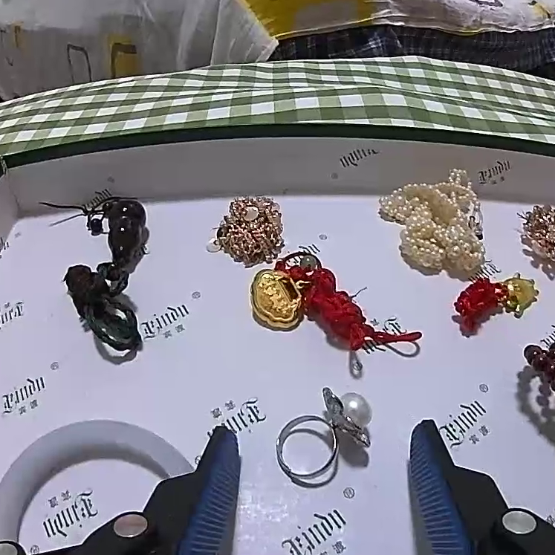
Can you tell me which is farther away, the pearl at (358, 411) or the gold coin charm at (276, 297)?
=> gold coin charm
How far should the jaws open to grab the gold coin charm at (276, 297), in mm? Roughly is fine. Number only.
=> 18
